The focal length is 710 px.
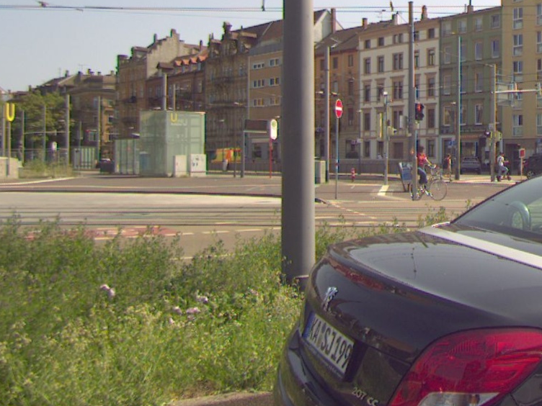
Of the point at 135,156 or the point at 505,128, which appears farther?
the point at 505,128

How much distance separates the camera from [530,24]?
67.3 m

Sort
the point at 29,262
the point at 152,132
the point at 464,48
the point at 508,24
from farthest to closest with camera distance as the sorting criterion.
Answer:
1. the point at 464,48
2. the point at 508,24
3. the point at 152,132
4. the point at 29,262

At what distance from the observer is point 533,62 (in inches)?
2658

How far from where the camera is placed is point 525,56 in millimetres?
68032

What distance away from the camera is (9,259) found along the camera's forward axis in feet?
22.0

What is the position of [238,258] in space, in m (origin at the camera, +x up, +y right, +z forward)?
(-0.56, -0.30, 7.90)

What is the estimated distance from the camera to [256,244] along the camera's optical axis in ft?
26.5

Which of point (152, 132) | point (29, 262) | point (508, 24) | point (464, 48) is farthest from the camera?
point (464, 48)

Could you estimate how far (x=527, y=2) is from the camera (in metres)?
67.4

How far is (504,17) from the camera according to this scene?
230 feet

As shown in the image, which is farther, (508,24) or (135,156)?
(508,24)

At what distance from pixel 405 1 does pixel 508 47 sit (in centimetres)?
4557

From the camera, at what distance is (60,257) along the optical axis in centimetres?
635

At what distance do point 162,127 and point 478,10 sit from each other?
1600 inches

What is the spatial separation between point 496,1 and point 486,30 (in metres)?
3.18

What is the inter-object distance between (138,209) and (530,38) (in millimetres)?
58561

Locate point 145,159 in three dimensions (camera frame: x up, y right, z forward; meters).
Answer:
(2.90, -7.97, 50.52)

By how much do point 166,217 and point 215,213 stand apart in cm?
138

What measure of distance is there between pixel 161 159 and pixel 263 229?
41.6 m

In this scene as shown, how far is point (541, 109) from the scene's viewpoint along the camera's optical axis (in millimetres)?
67170

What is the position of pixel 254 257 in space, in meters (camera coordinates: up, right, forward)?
(-0.54, -0.15, 7.73)
